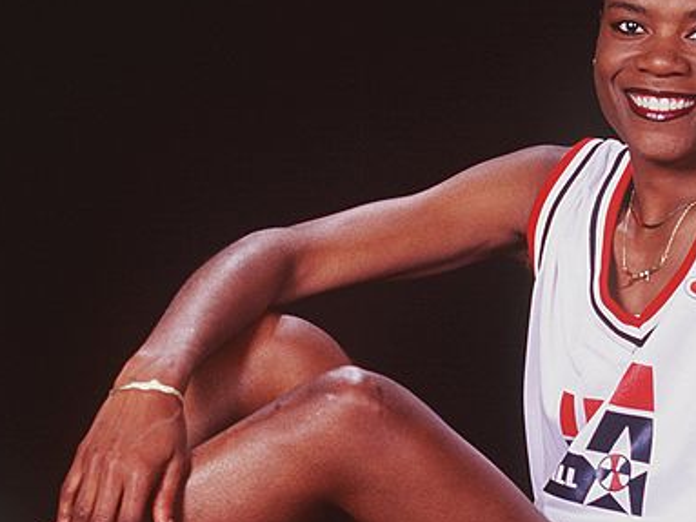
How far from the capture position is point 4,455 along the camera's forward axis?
3.59 meters

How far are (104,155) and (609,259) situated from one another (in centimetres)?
154

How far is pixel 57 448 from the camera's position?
3618mm

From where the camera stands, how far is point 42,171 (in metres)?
3.55

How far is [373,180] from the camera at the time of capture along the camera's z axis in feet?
11.1

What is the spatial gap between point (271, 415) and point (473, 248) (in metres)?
0.56

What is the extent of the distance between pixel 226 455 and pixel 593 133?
1666 millimetres

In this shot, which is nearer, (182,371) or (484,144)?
(182,371)

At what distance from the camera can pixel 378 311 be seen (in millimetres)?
3417

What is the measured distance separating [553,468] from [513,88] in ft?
4.15

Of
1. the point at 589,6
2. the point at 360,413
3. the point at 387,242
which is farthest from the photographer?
the point at 589,6

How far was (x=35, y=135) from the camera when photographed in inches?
139

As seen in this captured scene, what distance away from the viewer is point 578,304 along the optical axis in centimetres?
220

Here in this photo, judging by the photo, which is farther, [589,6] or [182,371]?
[589,6]

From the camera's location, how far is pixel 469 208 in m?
2.35

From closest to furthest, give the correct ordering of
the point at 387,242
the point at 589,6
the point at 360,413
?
the point at 360,413, the point at 387,242, the point at 589,6

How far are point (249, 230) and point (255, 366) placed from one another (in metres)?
1.26

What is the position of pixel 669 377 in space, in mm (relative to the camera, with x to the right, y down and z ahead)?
(385, 139, 2102)

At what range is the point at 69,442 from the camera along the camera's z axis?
363 cm

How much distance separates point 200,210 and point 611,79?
1471 mm

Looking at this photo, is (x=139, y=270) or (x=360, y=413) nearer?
(x=360, y=413)

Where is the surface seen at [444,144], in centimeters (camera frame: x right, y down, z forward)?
(18, -22, 336)

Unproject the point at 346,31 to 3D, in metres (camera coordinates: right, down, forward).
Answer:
(0.00, -0.43, 3.37)
